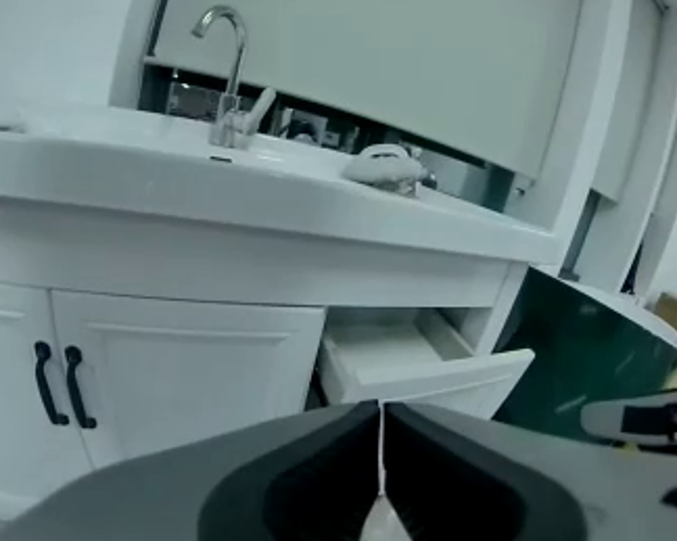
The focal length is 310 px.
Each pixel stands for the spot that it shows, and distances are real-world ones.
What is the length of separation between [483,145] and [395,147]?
0.679 m

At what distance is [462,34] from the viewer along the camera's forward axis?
3.075 ft

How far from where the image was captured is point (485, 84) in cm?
105.0

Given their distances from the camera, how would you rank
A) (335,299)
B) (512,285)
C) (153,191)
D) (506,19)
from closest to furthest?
(153,191)
(335,299)
(512,285)
(506,19)

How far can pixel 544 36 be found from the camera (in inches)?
40.39

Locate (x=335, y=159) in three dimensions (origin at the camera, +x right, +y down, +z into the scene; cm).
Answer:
(-1.2, -28.6, 78.7)

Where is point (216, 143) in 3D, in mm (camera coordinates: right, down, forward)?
(-264, -266, 627)

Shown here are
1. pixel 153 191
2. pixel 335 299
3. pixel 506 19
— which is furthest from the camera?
pixel 506 19

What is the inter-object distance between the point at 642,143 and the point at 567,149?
1.157 m

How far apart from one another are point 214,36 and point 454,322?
3.199 feet

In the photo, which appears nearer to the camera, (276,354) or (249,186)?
(249,186)

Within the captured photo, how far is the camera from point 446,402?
39.2 centimetres

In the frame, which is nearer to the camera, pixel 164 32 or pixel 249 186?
pixel 249 186

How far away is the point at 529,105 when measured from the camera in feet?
3.763

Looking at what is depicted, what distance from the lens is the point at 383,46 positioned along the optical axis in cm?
89.1

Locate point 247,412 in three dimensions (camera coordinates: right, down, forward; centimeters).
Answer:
(-12.7, 19.6, 41.8)

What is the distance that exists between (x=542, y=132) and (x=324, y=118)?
104.0cm

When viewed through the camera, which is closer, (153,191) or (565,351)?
(153,191)

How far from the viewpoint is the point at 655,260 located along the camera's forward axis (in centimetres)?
197.8

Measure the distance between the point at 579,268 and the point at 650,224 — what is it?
41.15 inches

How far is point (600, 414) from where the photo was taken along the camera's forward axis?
173 millimetres

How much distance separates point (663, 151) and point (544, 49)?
1.323m

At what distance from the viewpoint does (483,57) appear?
0.998 metres
